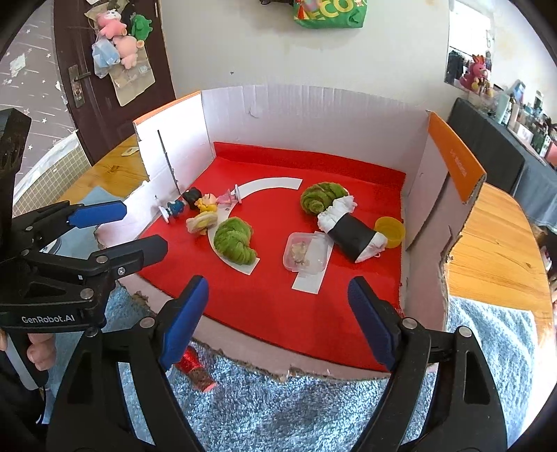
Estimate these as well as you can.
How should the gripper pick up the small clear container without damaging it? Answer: Gently, by its sides
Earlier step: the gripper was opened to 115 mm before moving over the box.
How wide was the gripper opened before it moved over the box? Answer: 115 mm
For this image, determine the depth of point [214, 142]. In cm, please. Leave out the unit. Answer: 28.2
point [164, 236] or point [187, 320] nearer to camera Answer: point [187, 320]
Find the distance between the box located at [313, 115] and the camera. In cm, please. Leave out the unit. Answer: 21.4
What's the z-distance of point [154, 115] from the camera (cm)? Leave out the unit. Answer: 18.0
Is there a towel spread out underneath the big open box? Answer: Yes, the box is sitting on a towel.
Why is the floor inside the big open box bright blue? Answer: It isn't blue; the floor inside the box is red.
